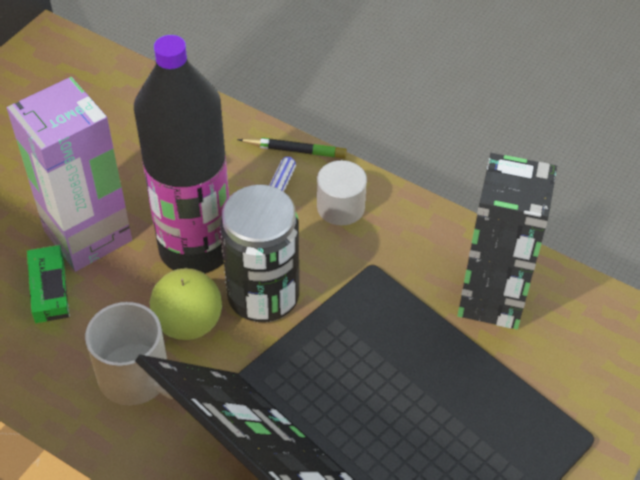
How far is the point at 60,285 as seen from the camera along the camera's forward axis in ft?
4.020

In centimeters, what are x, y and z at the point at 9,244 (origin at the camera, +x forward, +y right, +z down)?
(128.9, -36.4, 0.5)

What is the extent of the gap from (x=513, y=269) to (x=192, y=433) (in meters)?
0.374

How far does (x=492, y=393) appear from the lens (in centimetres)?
115.9

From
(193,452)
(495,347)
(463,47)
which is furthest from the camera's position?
(463,47)

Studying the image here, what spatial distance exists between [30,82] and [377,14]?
1.625 m

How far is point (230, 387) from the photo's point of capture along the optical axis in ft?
3.602

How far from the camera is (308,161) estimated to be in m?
1.374

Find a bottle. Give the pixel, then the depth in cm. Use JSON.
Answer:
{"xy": [183, 158], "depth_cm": 110.7}

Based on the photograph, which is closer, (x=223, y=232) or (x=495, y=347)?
(x=223, y=232)

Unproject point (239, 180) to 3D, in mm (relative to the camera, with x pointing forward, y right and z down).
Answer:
(1353, -99, -73)

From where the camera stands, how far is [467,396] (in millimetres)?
1156

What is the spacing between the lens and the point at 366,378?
46.01 inches

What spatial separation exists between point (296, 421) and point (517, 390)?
0.236 m

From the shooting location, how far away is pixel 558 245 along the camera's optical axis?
8.086ft

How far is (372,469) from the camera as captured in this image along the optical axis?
110.4cm

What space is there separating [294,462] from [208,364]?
0.218 meters

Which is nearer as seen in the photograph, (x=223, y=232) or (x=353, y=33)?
(x=223, y=232)
